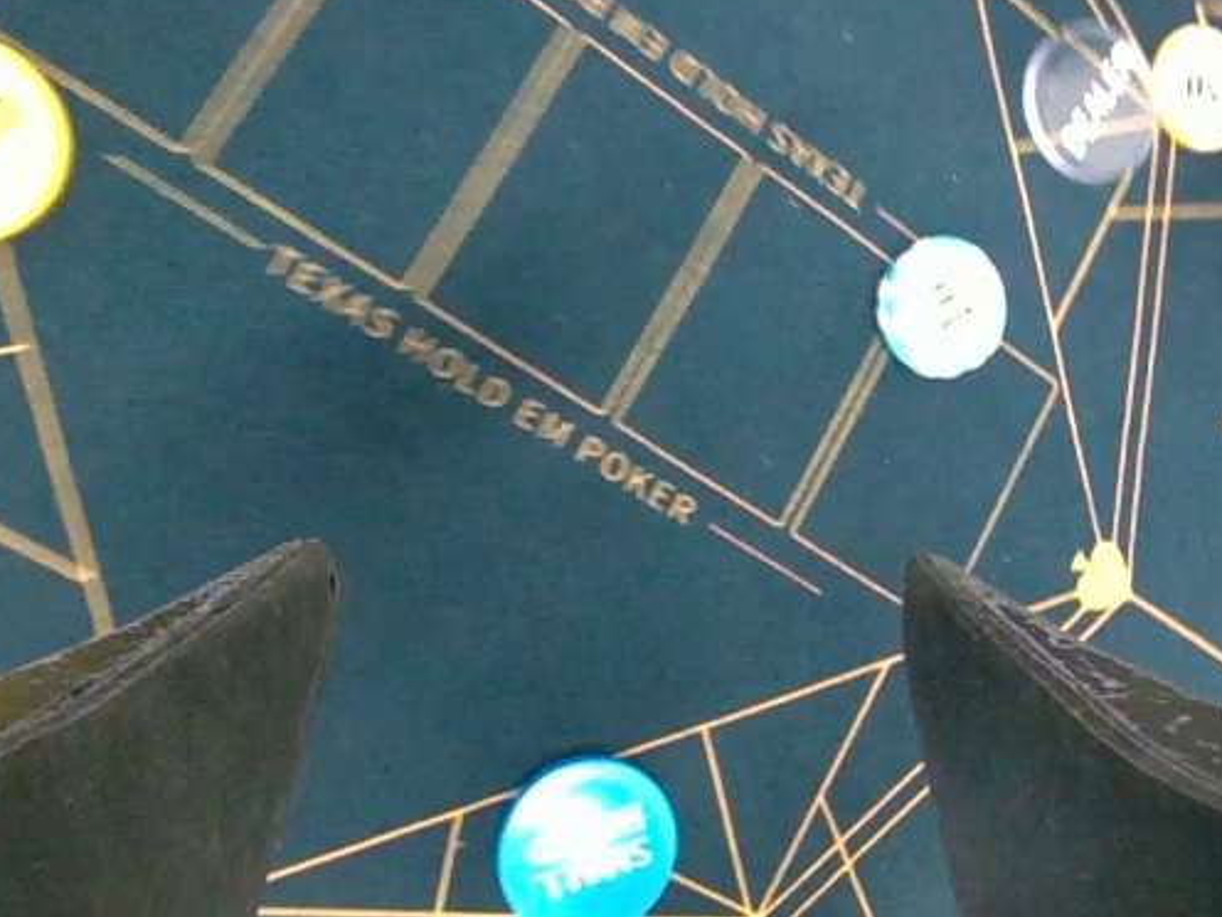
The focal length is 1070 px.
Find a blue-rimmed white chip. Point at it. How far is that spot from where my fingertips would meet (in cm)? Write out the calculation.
Where the fingertips would meet: at (614, 575), depth: about 14.9 cm
Blue-rimmed white chip: at (939, 289), depth: about 32.8 cm
Ahead = object depth - fingertip depth = 32.8 - 14.9 = 17.9 cm
Right of the fingertips: about 9.3 cm
Down from the fingertips: about -6.7 cm
Distance = sqrt(ahead^2 + right^2 + down^2) = sqrt(17.9^2 + 9.3^2 + (-6.7)^2) = 21.3 cm
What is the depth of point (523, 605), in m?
0.292
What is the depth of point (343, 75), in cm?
27.8
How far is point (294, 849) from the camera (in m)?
0.273
